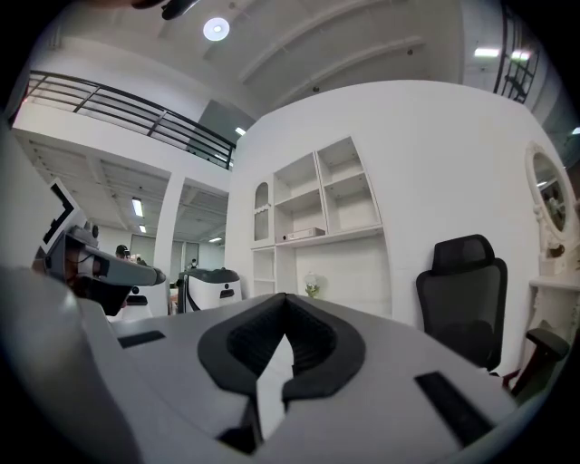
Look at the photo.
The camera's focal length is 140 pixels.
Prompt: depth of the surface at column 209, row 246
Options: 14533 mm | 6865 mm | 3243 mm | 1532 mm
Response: 6865 mm

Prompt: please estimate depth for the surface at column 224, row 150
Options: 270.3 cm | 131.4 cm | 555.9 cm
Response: 270.3 cm

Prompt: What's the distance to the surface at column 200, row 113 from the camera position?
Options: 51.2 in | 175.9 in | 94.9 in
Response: 94.9 in

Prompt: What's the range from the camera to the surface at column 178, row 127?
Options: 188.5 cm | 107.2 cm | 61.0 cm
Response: 188.5 cm

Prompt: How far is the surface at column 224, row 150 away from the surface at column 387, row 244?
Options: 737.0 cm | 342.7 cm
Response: 342.7 cm

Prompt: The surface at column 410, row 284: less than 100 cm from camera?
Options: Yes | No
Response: Yes

